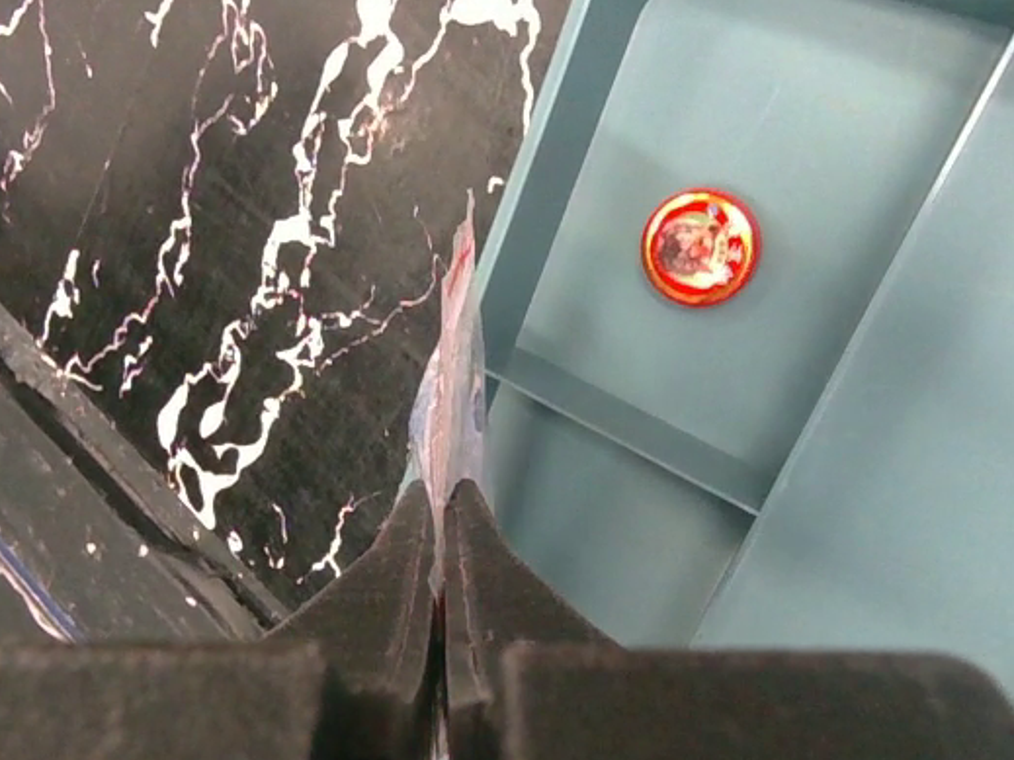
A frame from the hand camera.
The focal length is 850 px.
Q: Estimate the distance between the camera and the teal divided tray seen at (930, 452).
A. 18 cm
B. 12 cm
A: A.
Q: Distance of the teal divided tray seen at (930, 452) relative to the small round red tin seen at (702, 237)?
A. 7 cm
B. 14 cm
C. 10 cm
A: A.
